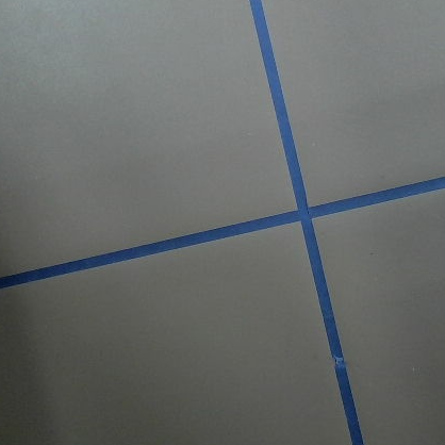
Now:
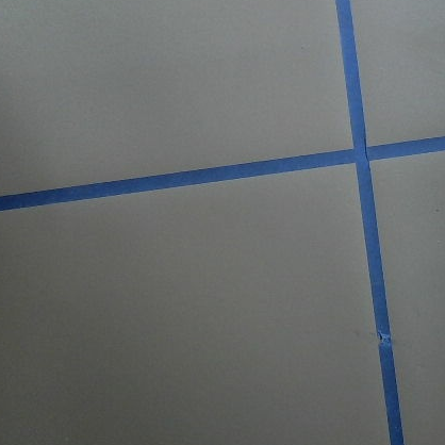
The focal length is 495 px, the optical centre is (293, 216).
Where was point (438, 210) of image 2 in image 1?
[372, 253]
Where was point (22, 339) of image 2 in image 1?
[61, 375]
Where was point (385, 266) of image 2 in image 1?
[334, 302]
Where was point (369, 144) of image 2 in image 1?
[310, 205]
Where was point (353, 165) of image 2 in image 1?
[299, 223]
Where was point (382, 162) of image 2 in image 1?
[322, 218]
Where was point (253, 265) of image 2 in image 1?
[228, 308]
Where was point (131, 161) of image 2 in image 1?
[128, 235]
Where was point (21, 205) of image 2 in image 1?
[52, 275]
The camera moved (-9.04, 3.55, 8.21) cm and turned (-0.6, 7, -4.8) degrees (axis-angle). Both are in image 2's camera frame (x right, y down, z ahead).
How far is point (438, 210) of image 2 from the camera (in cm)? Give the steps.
Match in image 1: (372, 253)
Lens distortion: small
With the camera's turn undone = (372, 253) rotated by (0.6, -7, 4.8) degrees = (308, 251)
Disparity in x = 308 - 438 = -130 px
Pixels from centre = 308 - 293 = 15 px
Depth = (focal length * move right - pixels from centre * move ahead) / disparity = (495 * (-9.04) - 15 * 8.21) / (-130) = (-4474.8 - 123.15) / (-130) = -4597.95 / (-130) = 35.4 cm
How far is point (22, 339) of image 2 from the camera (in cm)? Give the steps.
Match in image 1: (61, 375)
Lens distortion: small
With the camera's turn undone = (61, 375) rotated by (0.6, -7, 4.8) degrees = (-30, 356)
Disparity in x = -30 - 22 = -52 px
Pixels from centre = -30 - 293 = -323 px
Depth = (focal length * move right - pixels from centre * move ahead) / disparity = (495 * (-9.04) - (-323) * 8.21) / (-52) = (-4474.8 - (-2651.83)) / (-52) = -1822.97 / (-52) = 35.1 cm
